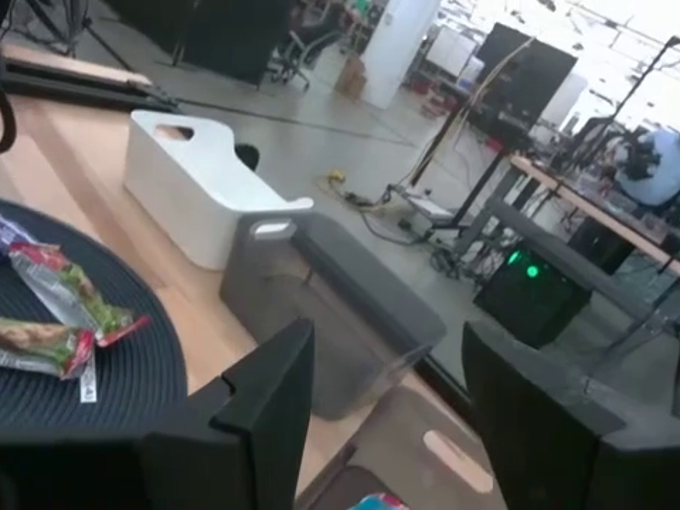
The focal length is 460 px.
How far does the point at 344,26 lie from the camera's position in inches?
200.46

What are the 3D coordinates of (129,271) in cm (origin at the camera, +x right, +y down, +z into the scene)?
(-19.0, 1.5, 41.7)

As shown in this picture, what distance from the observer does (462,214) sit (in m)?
3.613

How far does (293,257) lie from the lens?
1.775 feet

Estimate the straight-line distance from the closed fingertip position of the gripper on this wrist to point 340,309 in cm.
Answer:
41.6

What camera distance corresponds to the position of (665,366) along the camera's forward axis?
3.513 meters

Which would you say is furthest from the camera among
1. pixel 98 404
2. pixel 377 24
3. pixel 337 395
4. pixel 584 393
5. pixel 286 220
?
pixel 377 24

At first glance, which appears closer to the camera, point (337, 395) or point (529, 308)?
point (337, 395)

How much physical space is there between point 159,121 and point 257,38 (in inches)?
161.42

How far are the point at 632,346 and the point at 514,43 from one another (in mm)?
2212

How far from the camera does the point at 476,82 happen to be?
332.5cm

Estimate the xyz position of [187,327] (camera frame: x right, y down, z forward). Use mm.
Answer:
(-131, 63, 397)

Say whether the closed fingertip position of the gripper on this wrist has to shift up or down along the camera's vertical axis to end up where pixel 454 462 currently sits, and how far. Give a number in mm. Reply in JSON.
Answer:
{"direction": "down", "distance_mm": 131}

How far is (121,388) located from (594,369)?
3145mm

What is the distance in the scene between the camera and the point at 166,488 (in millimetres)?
38

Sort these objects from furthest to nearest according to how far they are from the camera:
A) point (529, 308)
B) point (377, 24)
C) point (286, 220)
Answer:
point (377, 24), point (529, 308), point (286, 220)

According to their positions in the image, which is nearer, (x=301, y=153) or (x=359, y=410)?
(x=359, y=410)

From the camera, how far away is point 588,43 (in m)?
3.544

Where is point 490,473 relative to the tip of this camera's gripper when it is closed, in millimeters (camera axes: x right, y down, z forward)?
(96, 138, 217)

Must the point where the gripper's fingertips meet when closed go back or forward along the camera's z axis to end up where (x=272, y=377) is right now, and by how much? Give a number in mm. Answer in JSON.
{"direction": "back", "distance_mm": 34}

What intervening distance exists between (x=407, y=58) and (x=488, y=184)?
1.869 metres

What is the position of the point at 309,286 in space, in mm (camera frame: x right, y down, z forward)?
(-35, 37, 537)

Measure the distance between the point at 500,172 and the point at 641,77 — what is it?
1.216 meters

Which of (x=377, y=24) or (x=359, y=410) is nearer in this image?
(x=359, y=410)

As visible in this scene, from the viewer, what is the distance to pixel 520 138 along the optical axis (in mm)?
3175

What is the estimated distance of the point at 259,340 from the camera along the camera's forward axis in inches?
16.54
